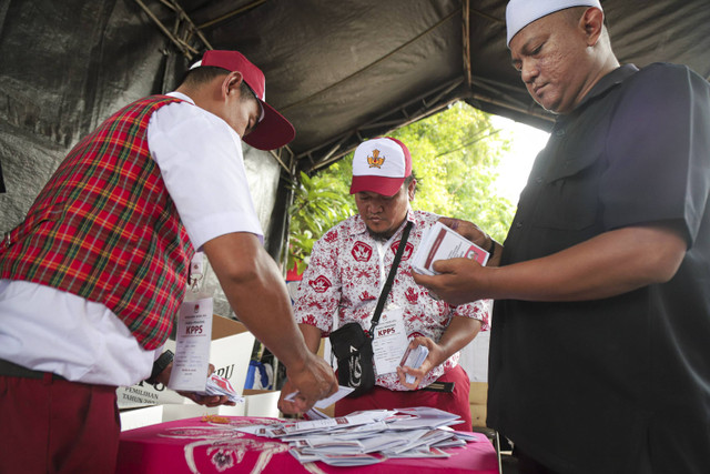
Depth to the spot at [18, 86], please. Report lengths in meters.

1.89

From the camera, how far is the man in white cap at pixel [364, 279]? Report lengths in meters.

2.00

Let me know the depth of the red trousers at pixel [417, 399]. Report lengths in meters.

1.88

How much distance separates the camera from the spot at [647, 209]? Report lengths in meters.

1.05

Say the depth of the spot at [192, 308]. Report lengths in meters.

1.44

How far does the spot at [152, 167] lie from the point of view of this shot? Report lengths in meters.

1.29

